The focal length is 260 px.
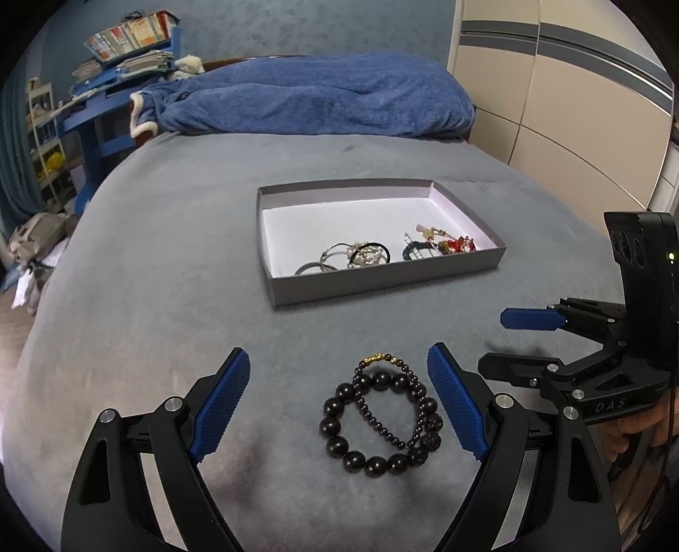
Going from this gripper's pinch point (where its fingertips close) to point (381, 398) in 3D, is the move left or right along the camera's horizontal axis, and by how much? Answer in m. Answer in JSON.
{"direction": "right", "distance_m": 0.032}

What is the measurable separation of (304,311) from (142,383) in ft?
0.534

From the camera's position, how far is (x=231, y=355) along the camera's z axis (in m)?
0.104

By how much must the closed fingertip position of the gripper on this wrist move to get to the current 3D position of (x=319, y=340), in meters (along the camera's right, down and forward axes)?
(-0.016, 0.015, 0.083)

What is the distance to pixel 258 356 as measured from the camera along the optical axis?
0.647 feet

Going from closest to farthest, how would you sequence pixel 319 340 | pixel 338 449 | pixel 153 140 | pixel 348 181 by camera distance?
pixel 338 449
pixel 319 340
pixel 348 181
pixel 153 140

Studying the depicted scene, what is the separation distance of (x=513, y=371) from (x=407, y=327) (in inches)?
4.63

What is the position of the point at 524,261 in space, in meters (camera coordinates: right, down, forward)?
(0.286, -0.029, 0.330)

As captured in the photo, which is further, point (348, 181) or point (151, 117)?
point (151, 117)

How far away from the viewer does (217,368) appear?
184 millimetres

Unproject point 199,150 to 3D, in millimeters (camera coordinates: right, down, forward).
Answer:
(-396, -367, 595)

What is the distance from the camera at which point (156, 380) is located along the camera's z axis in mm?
164

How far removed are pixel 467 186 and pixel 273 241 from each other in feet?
1.577

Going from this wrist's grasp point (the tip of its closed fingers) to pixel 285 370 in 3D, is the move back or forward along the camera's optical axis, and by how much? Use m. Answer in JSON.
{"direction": "forward", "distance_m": 0.061}

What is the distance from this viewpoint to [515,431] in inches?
2.19

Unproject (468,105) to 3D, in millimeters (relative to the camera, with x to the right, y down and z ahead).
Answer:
(549, -743, 828)

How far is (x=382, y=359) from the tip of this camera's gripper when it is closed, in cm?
7.4

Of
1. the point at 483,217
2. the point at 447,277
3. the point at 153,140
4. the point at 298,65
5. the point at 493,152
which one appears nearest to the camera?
the point at 447,277

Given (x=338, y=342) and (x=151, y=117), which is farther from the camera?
(x=151, y=117)

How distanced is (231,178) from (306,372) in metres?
0.416

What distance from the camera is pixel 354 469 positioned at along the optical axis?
0.134 meters

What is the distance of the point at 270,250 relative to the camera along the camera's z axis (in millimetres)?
290

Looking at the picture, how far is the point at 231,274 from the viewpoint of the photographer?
263 millimetres

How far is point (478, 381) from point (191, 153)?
78.3 centimetres

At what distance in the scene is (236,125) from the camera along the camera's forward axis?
2.494 feet

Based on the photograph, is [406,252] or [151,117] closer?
[406,252]

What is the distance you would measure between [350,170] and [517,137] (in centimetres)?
134.4
